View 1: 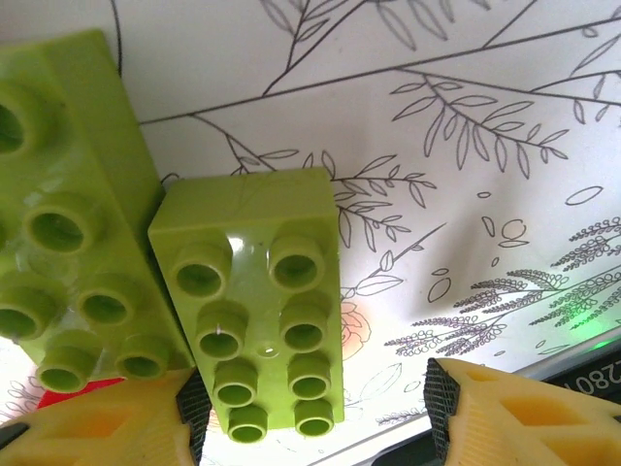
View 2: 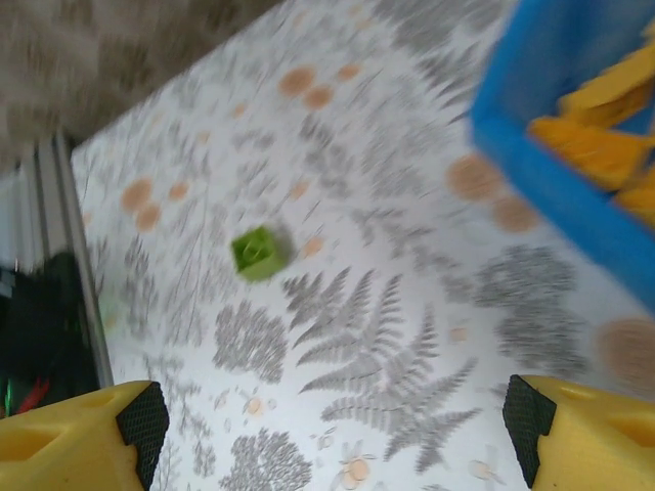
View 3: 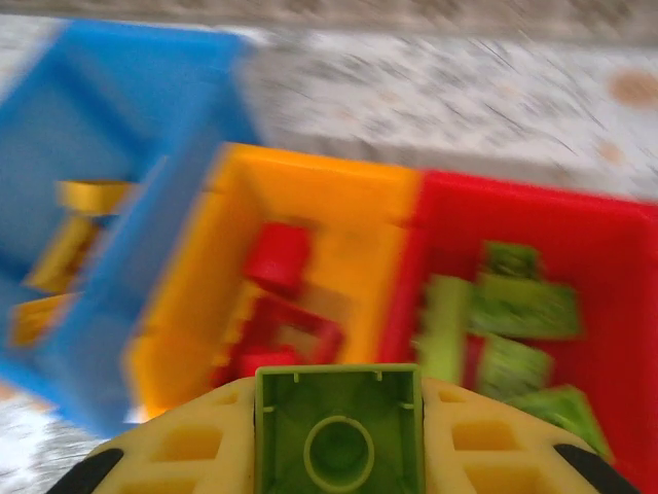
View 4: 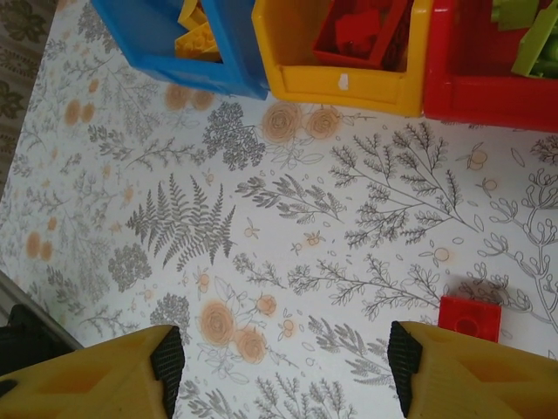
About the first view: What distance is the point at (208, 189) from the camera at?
0.072 m.
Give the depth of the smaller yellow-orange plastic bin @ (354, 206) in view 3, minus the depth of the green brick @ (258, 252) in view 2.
-0.040 m.
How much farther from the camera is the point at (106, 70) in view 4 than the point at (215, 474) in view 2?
0.202 m.
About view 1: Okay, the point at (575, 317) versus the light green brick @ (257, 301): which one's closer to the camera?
The light green brick @ (257, 301).
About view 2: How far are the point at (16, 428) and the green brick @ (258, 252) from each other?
0.232 m.
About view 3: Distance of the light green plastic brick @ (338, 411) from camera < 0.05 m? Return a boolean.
False
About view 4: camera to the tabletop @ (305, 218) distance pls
0.283 m.
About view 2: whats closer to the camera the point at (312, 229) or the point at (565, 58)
The point at (565, 58).
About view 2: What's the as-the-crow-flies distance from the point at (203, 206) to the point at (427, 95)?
0.223 m.
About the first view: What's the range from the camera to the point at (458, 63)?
0.068 m.
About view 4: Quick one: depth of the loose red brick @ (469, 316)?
0.199 m.
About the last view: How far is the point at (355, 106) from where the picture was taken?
0.243 m.
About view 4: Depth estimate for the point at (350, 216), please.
0.264 m.
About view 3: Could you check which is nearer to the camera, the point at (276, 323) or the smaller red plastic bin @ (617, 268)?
The smaller red plastic bin @ (617, 268).
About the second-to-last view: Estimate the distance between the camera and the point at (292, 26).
0.421 m.
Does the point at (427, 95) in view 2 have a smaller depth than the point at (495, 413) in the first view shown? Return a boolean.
False
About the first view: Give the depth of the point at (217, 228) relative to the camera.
0.062 m.
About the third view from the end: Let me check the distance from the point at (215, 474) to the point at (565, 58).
0.337 m.
